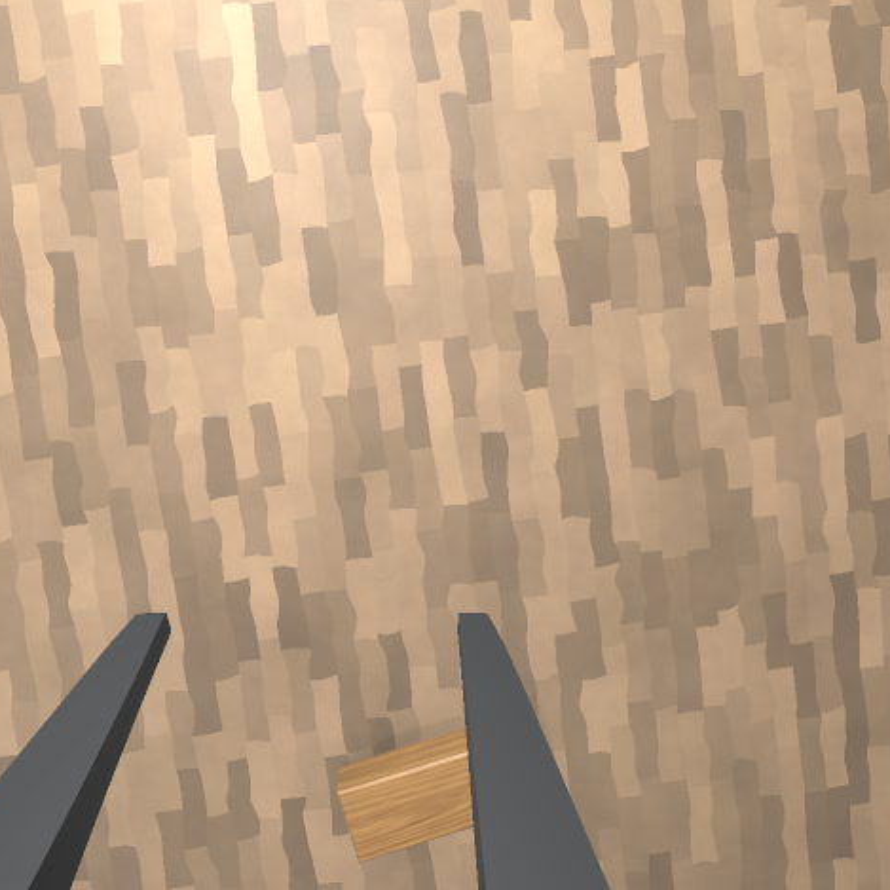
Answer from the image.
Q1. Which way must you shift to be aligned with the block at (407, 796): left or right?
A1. Right

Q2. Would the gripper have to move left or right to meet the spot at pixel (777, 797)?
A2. Right

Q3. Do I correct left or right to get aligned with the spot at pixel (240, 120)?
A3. Left

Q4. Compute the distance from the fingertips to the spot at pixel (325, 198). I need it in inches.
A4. About 8.4 in

